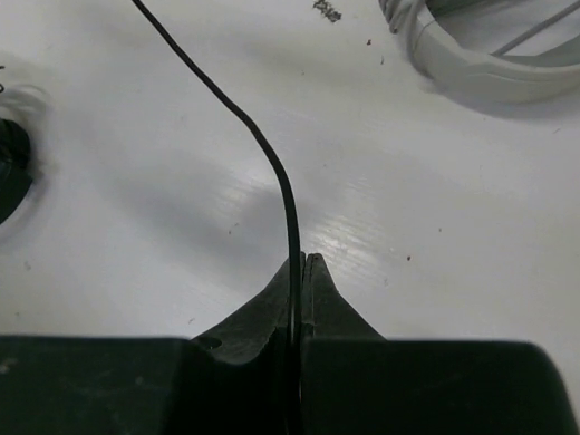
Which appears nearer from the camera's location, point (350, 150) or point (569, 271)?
point (569, 271)

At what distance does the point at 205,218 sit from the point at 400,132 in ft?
0.546

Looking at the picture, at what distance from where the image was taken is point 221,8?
39.2cm

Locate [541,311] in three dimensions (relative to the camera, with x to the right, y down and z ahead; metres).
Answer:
(0.164, 0.062, 0.273)

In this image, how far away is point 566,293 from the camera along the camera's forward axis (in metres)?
0.271

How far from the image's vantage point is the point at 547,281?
0.276 m

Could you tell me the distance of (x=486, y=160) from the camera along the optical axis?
30.2 centimetres

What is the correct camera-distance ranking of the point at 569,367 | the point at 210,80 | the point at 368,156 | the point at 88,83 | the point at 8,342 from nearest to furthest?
1. the point at 8,342
2. the point at 569,367
3. the point at 368,156
4. the point at 210,80
5. the point at 88,83

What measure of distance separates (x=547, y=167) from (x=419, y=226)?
0.097 m

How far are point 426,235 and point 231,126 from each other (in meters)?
0.180

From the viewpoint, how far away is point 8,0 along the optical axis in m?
0.469

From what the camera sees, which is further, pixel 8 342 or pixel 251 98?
pixel 251 98

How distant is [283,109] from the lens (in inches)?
13.95

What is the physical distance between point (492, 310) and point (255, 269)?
0.556 ft

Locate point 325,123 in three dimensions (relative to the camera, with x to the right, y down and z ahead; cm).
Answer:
(2.8, -7.4, 34.2)

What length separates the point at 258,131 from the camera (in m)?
0.357

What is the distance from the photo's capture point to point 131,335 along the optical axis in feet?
1.159

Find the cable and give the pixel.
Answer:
[261,136]
